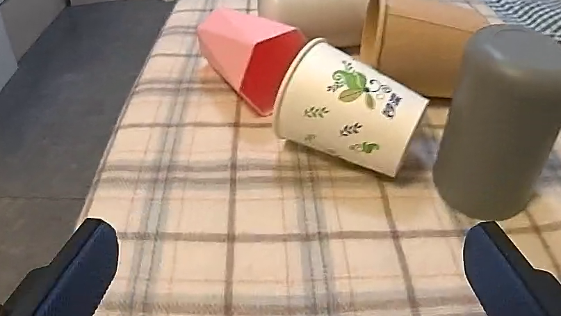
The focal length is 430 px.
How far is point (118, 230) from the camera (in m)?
0.23
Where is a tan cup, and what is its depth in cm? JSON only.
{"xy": [415, 36], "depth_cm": 29.2}
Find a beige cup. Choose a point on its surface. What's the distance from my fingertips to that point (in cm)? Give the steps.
Where the fingertips would meet: pixel (288, 214), depth ≈ 13.1 cm
Beige cup: pixel (334, 105), depth ≈ 24.9 cm
Forward = object depth - fingertip depth = 24.9 - 13.1 = 11.8 cm
Right of the fingertips ≈ 2.6 cm
Down from the fingertips ≈ -3.3 cm
Total distance = sqrt(forward^2 + right^2 + down^2) = sqrt(11.8^2 + 2.6^2 + (-3.3)^2) = 12.5 cm
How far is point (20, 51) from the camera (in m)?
1.47
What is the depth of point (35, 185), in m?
0.93
